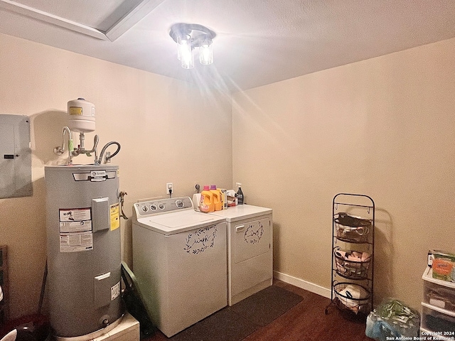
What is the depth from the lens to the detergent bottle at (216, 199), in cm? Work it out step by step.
Edge pixels: (214, 184), (219, 210)
Physical size across the view ≈ 27.8 cm
Apparent size = √((219 − 214)² + (210 − 184)²) = 26 px
Focal length ≈ 250 px
Distance from the camera = focal length × physical size ÷ apparent size = 250 × 27.8 ÷ 26 = 267.3 cm
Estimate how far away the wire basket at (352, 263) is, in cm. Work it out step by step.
Edge pixels: (334, 263), (371, 263)
Physical size across the view ≈ 31.5 cm
Apparent size = 371 − 334 = 37 px
Distance from the camera = focal length × physical size ÷ apparent size = 250 × 31.5 ÷ 37 = 212.8 cm
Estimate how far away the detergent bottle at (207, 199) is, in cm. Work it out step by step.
Edge pixels: (207, 185), (206, 212)
Physical size across the view ≈ 27.8 cm
Apparent size = √((207 − 206)² + (212 − 185)²) = 27 px
Distance from the camera = focal length × physical size ÷ apparent size = 250 × 27.8 ÷ 27 = 257.4 cm
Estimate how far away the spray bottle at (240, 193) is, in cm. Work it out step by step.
Edge pixels: (237, 182), (241, 204)
Physical size across the view ≈ 27.1 cm
Apparent size = √((241 − 237)² + (204 − 182)²) = 22 px
Distance from the camera = focal length × physical size ÷ apparent size = 250 × 27.1 ÷ 22 = 308.0 cm
